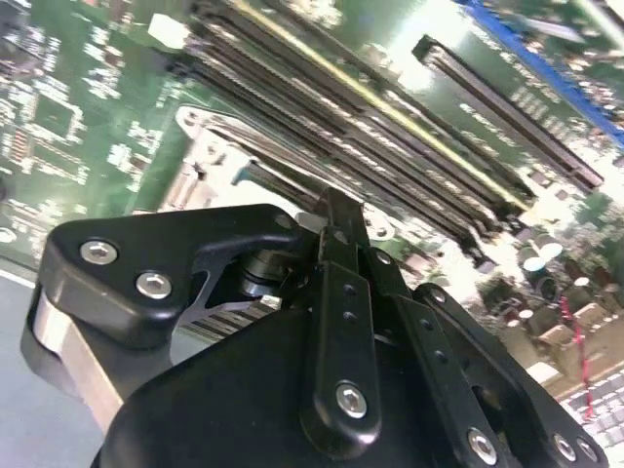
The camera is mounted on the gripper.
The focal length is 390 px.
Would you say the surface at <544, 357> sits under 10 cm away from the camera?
no
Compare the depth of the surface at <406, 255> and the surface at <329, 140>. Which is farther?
the surface at <406, 255>
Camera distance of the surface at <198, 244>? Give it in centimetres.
8.6 cm
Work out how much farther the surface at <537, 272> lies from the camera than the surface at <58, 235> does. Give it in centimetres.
11.7 cm
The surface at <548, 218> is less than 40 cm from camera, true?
yes
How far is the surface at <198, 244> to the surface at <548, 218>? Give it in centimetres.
15.7 cm
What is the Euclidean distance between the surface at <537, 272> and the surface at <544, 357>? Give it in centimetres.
4.3 cm
